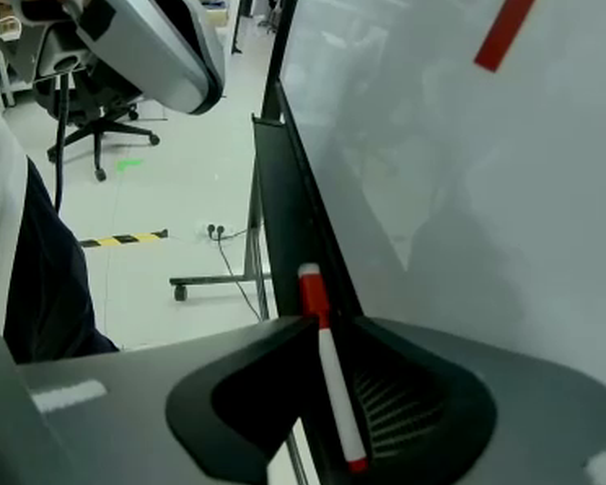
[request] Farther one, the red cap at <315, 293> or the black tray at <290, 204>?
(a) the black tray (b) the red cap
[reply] (a) the black tray
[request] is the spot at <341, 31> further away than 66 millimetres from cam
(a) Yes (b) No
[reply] (a) Yes
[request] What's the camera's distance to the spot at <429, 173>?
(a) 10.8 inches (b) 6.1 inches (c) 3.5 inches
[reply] (c) 3.5 inches
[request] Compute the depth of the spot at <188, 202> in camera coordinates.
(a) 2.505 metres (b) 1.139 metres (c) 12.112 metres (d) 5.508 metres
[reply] (b) 1.139 metres
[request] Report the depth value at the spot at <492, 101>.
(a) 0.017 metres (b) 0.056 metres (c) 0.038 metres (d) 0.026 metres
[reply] (b) 0.056 metres
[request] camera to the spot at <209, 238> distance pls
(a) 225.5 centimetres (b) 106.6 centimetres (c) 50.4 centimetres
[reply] (b) 106.6 centimetres
